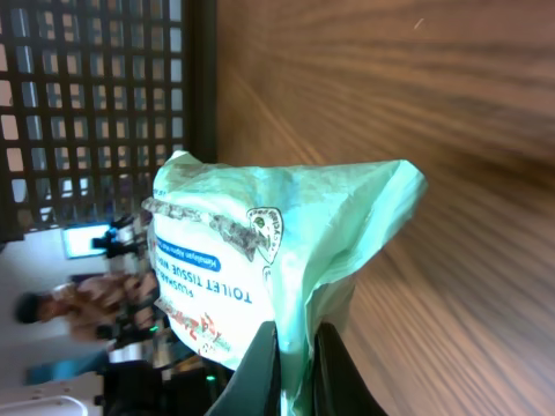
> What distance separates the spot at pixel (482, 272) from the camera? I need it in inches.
5.6
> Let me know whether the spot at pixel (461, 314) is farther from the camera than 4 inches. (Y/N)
Y
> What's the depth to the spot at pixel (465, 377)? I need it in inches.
6.1
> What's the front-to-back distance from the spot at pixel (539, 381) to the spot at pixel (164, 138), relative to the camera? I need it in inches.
15.6
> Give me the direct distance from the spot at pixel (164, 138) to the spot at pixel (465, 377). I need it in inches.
18.4
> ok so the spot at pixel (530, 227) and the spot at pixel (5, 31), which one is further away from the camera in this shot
spot at pixel (5, 31)
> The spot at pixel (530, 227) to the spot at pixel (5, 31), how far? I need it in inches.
19.6
